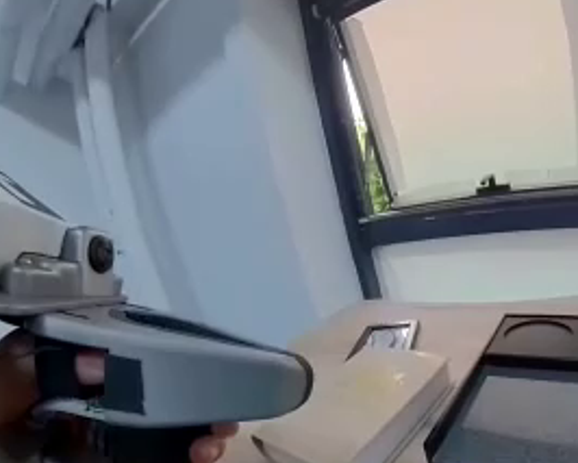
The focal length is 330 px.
**Question:** the spot at [568, 277] further from lens than the spot at [387, 214]
Answer yes or no.
**Answer:** no

**Question:** What distance is the spot at [411, 190] from the camera at (millimetres)? A rough figure will do.
**Answer:** 1218 mm

**Question:** Where along the depth axis is the spot at [457, 240], counting from the camera (millimetres)? A rough figure will do.
**Answer:** 948 mm

